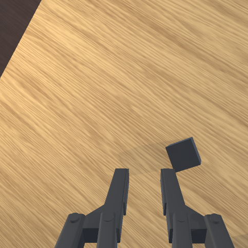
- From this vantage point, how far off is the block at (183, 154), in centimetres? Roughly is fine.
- Close to 34 centimetres.
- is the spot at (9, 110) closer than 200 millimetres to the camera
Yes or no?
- no
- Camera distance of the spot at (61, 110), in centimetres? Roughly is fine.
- Somewhere near 46 centimetres.
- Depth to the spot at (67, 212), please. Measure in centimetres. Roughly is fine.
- The camera is 46 centimetres from the spot at (67, 212).
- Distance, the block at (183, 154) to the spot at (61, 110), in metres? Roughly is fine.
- Approximately 0.26 metres.
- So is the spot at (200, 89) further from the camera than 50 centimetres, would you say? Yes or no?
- no
